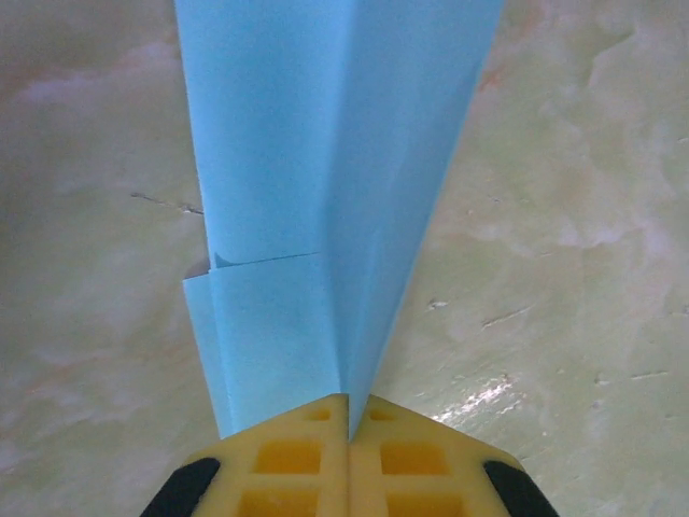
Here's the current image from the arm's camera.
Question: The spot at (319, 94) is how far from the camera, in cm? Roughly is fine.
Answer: ~11 centimetres.

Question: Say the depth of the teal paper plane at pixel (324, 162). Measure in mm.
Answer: ~108 millimetres.

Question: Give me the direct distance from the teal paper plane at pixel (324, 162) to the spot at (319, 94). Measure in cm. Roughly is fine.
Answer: ~2 centimetres.

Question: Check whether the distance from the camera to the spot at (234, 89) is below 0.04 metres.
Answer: No.

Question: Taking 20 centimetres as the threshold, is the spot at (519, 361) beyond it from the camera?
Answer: No.

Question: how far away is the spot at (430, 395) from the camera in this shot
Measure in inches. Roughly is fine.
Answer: ~4 inches.

